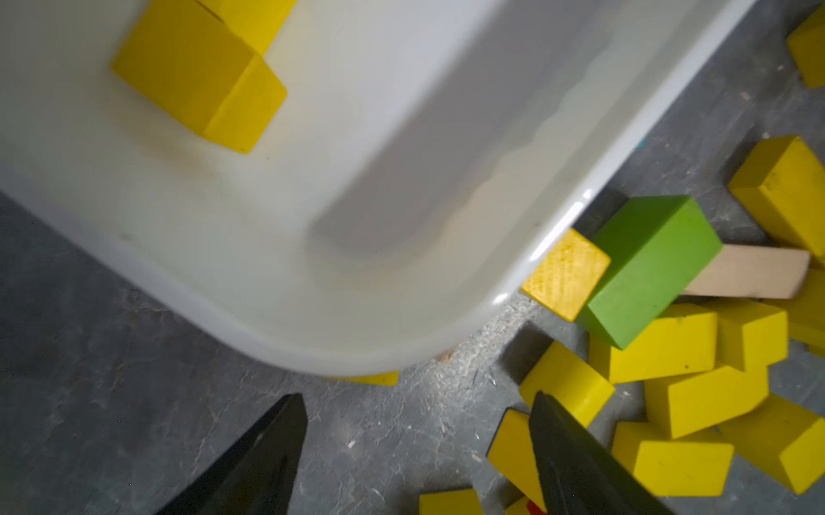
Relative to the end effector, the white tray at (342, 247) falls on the left.
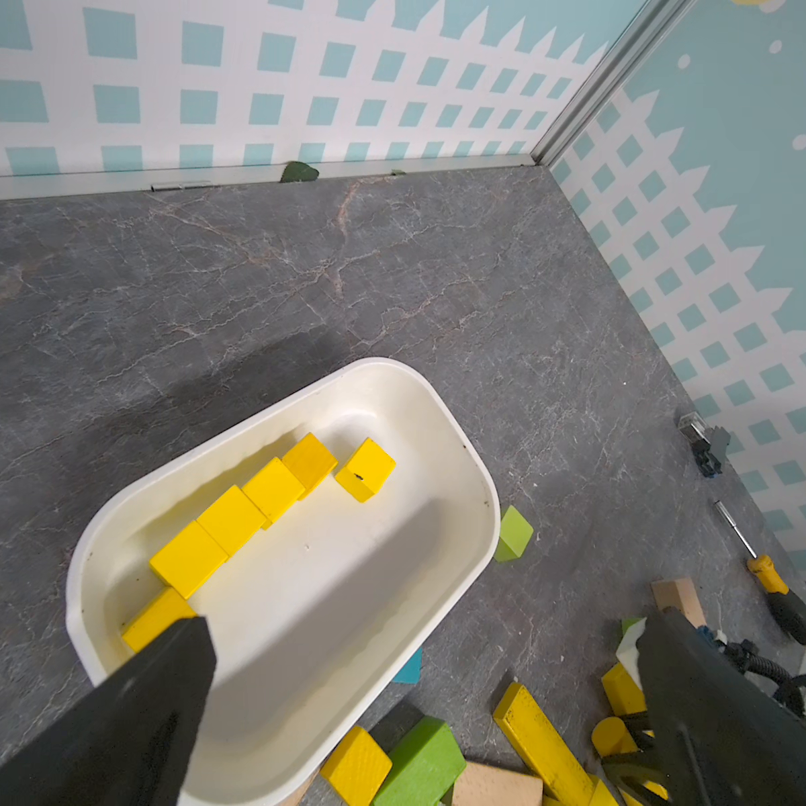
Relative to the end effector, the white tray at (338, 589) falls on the left.
